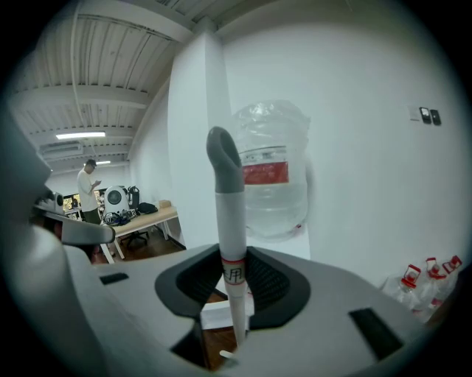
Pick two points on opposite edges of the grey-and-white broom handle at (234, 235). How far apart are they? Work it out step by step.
Real span ≈ 2.1 cm
Endpoints: (218, 237), (245, 234)
Span in the image = √((245 - 218)² + (237 - 234)²) = 27 px
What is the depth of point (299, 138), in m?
0.281
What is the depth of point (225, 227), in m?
0.079
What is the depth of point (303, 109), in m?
0.495
